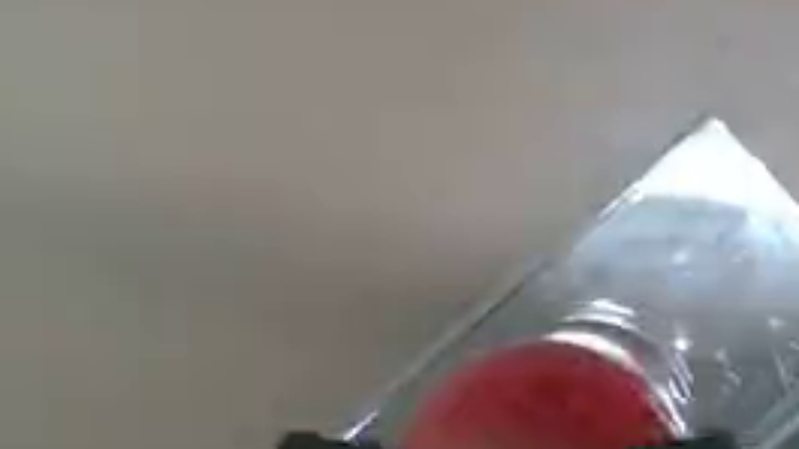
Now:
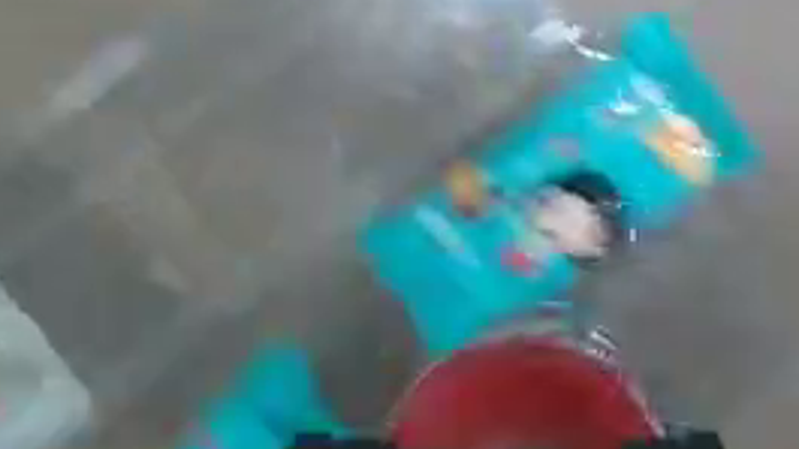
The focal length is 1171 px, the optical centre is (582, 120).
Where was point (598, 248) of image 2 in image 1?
out of view
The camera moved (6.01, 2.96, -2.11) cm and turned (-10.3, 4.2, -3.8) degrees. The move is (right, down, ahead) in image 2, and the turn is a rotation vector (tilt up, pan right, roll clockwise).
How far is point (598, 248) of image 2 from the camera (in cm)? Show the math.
Match in image 1: out of view, so can't triangulate
Depth ≈ 36.5 cm
